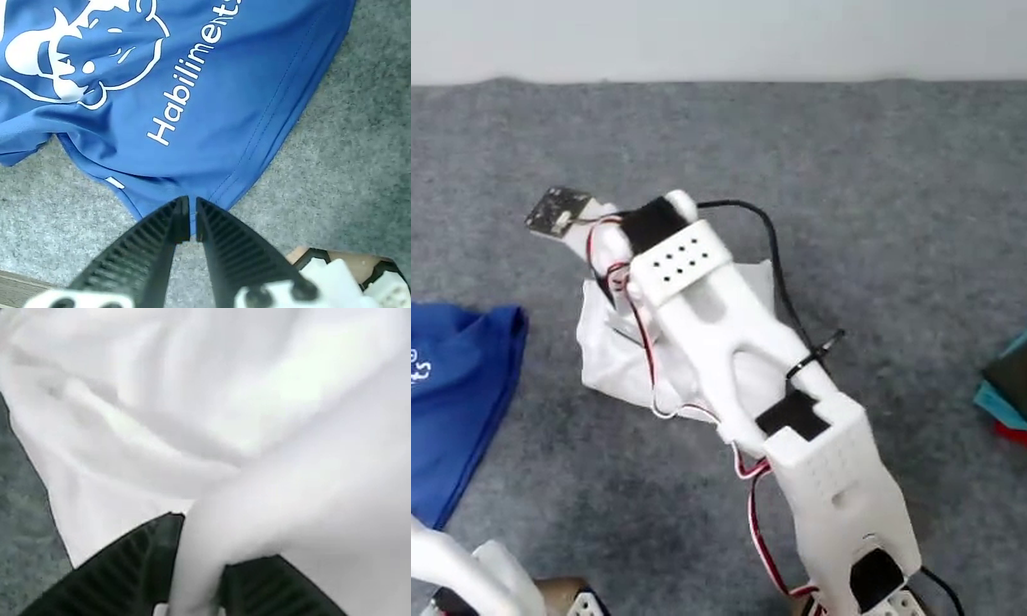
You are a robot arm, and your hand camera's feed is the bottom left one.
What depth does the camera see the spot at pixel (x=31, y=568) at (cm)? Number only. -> 19.0
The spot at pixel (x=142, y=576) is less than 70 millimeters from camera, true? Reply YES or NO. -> NO.
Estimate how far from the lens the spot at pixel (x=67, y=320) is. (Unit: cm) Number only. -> 14.9
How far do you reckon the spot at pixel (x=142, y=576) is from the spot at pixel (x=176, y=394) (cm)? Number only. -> 5.9
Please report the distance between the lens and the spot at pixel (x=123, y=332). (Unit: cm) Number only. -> 14.8
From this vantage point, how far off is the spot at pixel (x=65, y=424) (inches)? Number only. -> 6.1
